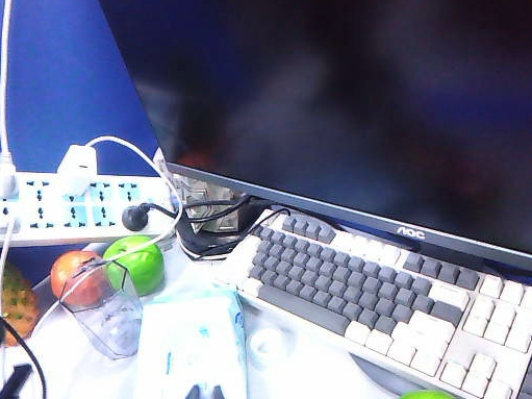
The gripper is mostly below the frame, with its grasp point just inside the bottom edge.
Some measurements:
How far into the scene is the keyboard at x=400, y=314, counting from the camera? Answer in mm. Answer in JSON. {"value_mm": 491}
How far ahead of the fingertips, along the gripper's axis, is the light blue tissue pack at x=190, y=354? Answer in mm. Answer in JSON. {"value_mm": 289}
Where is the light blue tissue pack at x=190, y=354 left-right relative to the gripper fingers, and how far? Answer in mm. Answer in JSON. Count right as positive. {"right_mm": -62}
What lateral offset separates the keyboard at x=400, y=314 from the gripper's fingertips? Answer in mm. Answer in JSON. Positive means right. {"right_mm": 159}
